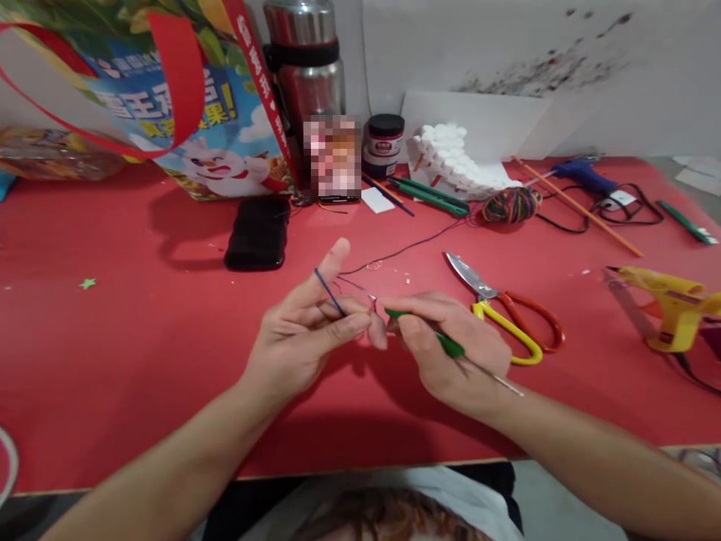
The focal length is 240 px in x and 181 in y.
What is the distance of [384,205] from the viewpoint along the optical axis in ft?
1.311

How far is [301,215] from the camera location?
388 millimetres

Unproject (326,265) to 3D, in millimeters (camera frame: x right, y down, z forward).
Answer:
(-24, -5, 166)

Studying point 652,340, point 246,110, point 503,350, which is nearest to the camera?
point 503,350

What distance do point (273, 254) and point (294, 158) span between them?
0.197 metres

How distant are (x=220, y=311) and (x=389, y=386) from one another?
239mm

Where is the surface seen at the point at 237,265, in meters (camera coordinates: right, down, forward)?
(-0.176, -0.009, 0.335)

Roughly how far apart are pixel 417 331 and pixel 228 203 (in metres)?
0.416

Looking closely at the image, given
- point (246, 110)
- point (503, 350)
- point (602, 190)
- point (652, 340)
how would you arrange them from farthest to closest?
point (602, 190) > point (652, 340) > point (246, 110) > point (503, 350)

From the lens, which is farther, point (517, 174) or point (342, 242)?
point (517, 174)

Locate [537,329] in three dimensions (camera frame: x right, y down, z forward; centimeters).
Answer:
(21.8, 9.7, 28.8)

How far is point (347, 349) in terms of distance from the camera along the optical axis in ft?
0.926

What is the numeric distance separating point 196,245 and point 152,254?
64 mm

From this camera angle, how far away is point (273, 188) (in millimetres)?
375

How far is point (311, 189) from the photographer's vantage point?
369 millimetres

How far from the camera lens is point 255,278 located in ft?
1.082

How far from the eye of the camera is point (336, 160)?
14.80 inches

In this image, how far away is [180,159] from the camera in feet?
0.953

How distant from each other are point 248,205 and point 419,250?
0.291m

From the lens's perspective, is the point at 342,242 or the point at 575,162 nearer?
the point at 342,242

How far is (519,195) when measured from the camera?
32.9cm

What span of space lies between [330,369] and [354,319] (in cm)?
14.5

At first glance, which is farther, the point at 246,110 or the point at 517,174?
the point at 517,174
